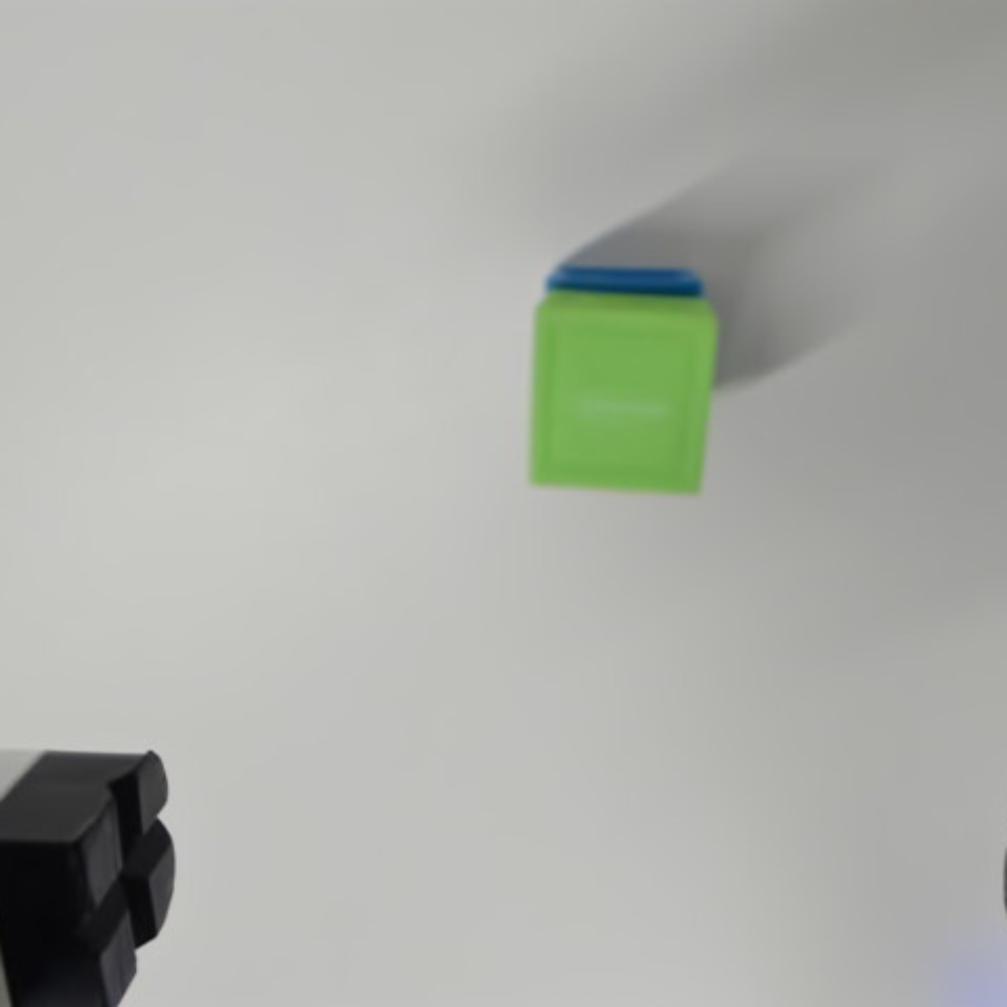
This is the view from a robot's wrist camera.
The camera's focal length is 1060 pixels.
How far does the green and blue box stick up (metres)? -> 0.104 meters.
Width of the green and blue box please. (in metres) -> 0.052 meters.
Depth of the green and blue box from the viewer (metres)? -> 0.311 meters.
